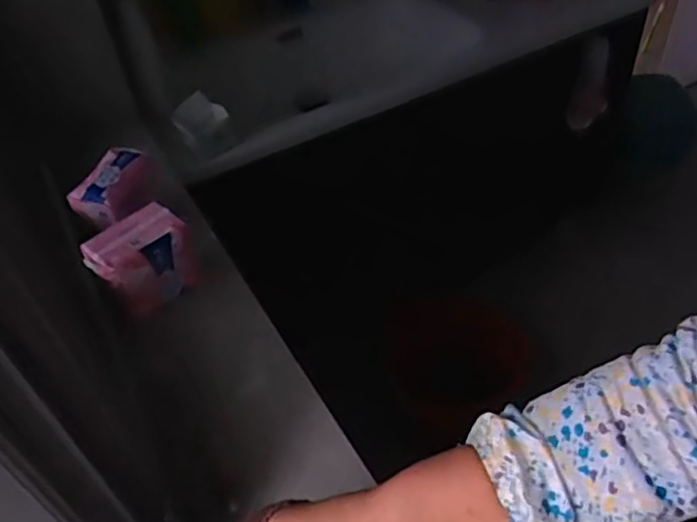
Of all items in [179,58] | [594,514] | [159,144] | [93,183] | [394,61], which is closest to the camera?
[594,514]

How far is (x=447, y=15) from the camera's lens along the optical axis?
127.5 centimetres

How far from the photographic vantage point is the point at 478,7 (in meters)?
1.274

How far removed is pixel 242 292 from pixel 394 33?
81.3cm

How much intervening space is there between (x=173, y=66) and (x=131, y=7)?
21.2cm

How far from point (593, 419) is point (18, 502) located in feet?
0.992

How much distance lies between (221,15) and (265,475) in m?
1.070

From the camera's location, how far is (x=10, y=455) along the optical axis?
301 millimetres

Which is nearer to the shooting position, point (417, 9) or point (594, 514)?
point (594, 514)

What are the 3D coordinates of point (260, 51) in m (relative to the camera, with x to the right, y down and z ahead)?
(-0.178, -0.426, 1.297)

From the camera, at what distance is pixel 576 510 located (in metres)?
0.348

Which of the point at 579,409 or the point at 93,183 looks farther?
the point at 93,183

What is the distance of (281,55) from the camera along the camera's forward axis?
51.99 inches

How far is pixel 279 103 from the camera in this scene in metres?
1.344

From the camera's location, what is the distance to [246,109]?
4.341 feet

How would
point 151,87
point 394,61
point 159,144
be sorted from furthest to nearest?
point 394,61, point 151,87, point 159,144

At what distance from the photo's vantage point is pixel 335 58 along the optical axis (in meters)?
1.343

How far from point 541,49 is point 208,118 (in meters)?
0.633

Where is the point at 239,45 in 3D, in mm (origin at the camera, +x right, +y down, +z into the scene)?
(-217, -430, 1270)

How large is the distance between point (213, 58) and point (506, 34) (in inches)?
22.16

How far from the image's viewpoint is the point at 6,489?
308 millimetres

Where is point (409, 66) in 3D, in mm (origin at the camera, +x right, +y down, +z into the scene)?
(121, -387, 1272)

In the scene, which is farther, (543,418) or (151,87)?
(151,87)
